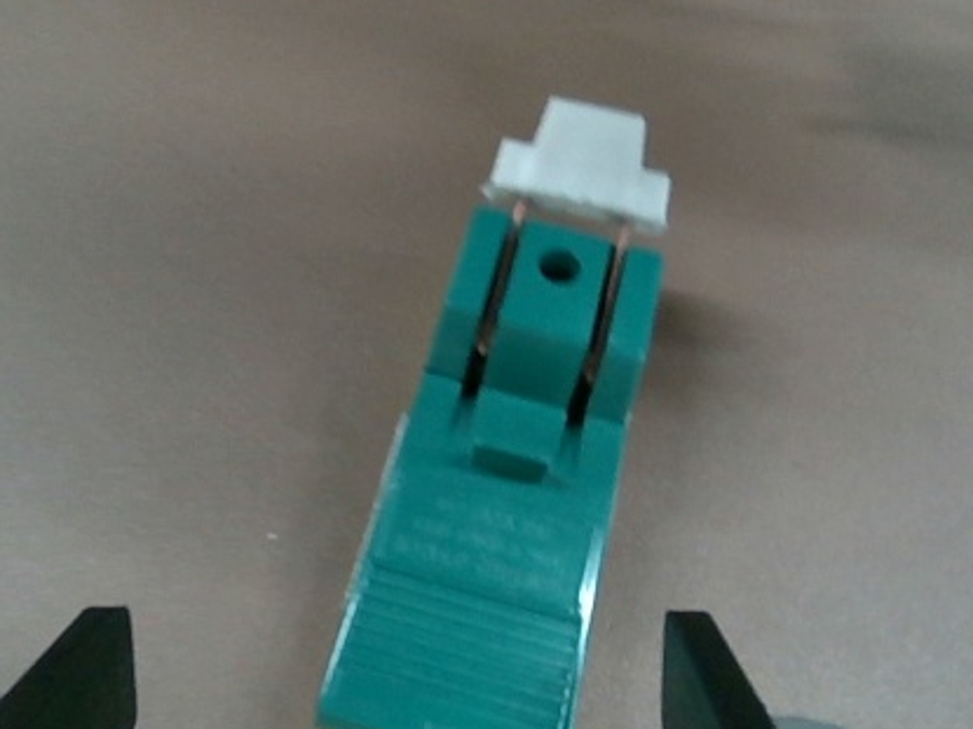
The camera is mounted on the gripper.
forward gripper travel left to the switch at pixel [507, 533]:
9 mm
wrist frame vert delta from the gripper's centerline to the switch at pixel [507, 533]:
21 mm up
the switch at pixel [507, 533] left or right of hand:
Right
